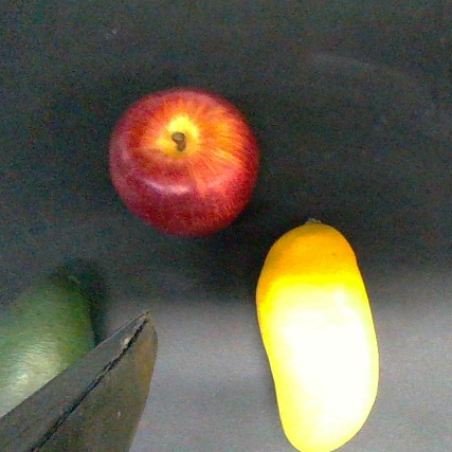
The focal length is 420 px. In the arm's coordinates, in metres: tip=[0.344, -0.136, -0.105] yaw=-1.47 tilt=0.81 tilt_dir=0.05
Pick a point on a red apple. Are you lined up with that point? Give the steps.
Red apple: at (182, 160)
Where the gripper would land if lowered straight down: (290, 336)
Gap right in the image ≈ -0.057 m
Gap up in the image ≈ 0.085 m
Image right, in the arm's axes = (cos(yaw), sin(yaw)) = (cos(-1.47), sin(-1.47)) = (0.101, -0.995)
Image up, in the arm's axes = (-sin(yaw), cos(yaw)) = (0.995, 0.101)
Move = gap right · image right + gap up · image up = -0.057 · (0.101, -0.995) + 0.085 · (0.995, 0.101) = (0.079, 0.065) m
Goal = tip + move = (0.344, -0.136) + (0.079, 0.065) = (0.423, -0.071) m
Distance to move = √(0.079² + 0.065²) = 0.102 m
Lined up (within 0.02 m)? 0.102 ≥ 0.02, so no
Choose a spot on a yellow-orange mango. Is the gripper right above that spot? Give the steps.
Yellow-orange mango: at (320, 340)
Where the gripper would land if lowered straight down: (290, 336)
Gap right in the image ≈ 0.015 m
Gap up in the image ≈ -0.002 m
Image right, in the arm's axes = (cos(yaw), sin(yaw)) = (cos(-1.47), sin(-1.47)) = (0.101, -0.995)
Image up, in the arm's axes = (-sin(yaw), cos(yaw)) = (0.995, 0.101)
Move = gap right · image right + gap up · image up = 0.015 · (0.101, -0.995) + (-0.002) · (0.995, 0.101) = (0.000, -0.015) m
Goal = tip + move = (0.344, -0.136) + (0.000, -0.015) = (0.344, -0.151) m
Distance to move = √(0.000² + (-0.015)²) = 0.015 m
Lined up (within 0.02 m)? 0.015 < 0.02, so yes
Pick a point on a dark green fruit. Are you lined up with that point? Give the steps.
Dark green fruit: at (23, 349)
Where the gripper would land if lowered straight down: (290, 336)
Gap right in the image ≈ -0.123 m
Gap up in the image ≈ -0.009 m
Image right, in the arm's axes = (cos(yaw), sin(yaw)) = (cos(-1.47), sin(-1.47)) = (0.101, -0.995)
Image up, in the arm's axes = (-sin(yaw), cos(yaw)) = (0.995, 0.101)
Move = gap right · image right + gap up · image up = -0.123 · (0.101, -0.995) + (-0.009) · (0.995, 0.101) = (-0.021, 0.121) m
Goal = tip + move = (0.344, -0.136) + (-0.021, 0.121) = (0.323, -0.015) m
Distance to move = √((-0.021)² + 0.121²) = 0.123 m
Lined up (within 0.02 m)? 0.123 ≥ 0.02, so no
